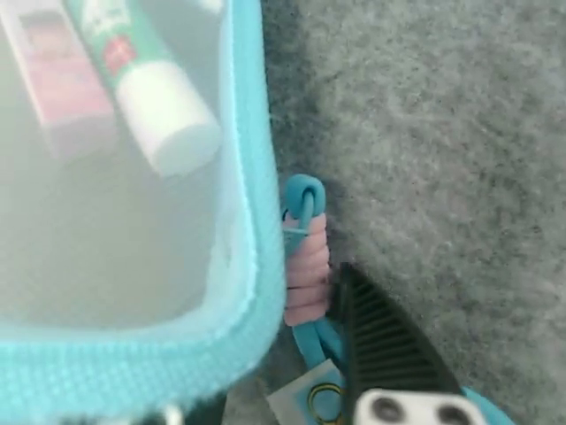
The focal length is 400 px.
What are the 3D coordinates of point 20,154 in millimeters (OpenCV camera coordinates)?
(-89, -19, 132)

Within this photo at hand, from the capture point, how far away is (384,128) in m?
0.15

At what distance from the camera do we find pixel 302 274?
13.0cm

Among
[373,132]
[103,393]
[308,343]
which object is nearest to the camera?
[103,393]

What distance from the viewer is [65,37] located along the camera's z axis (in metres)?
0.14

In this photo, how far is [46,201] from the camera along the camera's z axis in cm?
12.9

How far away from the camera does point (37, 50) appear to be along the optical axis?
0.14 m

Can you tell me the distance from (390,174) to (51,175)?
0.12 metres

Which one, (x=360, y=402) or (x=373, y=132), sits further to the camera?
(x=373, y=132)

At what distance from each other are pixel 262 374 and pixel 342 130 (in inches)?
3.60

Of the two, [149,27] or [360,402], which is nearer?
[360,402]

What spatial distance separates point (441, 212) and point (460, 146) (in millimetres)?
28

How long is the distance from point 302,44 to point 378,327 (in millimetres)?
115

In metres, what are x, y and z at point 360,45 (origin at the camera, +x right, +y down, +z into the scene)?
(0.028, -0.068, 0.163)

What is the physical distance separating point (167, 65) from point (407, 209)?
0.323 feet

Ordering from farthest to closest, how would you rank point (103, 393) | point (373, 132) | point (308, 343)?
point (373, 132), point (308, 343), point (103, 393)

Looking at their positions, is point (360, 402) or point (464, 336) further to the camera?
point (464, 336)

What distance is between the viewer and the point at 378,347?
100mm

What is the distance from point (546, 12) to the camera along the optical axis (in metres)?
0.17

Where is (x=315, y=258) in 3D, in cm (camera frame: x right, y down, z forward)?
(0.8, 1.5, 13.1)

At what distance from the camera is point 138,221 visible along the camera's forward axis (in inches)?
5.08

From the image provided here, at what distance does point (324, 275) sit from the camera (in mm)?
133

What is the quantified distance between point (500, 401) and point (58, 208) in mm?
155
